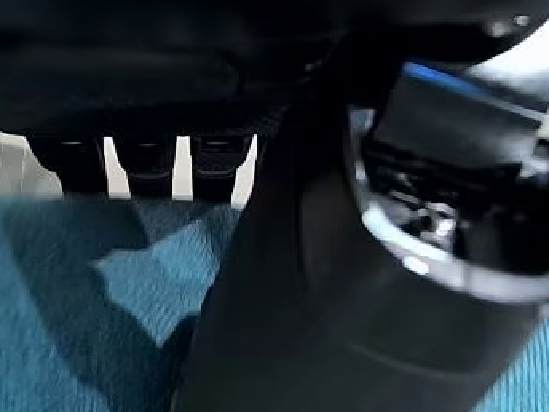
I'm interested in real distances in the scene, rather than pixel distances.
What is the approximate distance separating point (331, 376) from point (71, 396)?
63 millimetres

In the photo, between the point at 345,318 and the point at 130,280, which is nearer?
the point at 345,318

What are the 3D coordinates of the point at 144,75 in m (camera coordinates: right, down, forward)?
(-0.017, -0.017, 0.061)

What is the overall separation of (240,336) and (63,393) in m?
0.054

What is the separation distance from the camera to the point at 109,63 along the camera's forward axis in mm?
57

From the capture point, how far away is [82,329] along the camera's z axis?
10.4cm

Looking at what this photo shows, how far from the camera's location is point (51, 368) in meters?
0.100

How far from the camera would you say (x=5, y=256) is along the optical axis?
108 millimetres

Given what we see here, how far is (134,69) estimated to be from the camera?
0.195 feet

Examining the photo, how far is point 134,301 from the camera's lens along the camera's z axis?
0.108 m

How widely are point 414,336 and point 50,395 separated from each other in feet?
0.257

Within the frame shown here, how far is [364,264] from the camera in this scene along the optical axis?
5.7 cm

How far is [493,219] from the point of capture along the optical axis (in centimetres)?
6.3

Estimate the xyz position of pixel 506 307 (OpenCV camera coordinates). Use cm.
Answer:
(2.4, 1.1, 5.6)

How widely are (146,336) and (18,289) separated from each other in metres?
0.032

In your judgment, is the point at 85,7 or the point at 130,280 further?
the point at 130,280

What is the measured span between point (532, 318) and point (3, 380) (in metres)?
0.099

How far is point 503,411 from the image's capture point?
0.404 ft

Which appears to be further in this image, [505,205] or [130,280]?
[130,280]

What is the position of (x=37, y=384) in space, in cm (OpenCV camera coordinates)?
(-5.1, 3.8, 9.9)
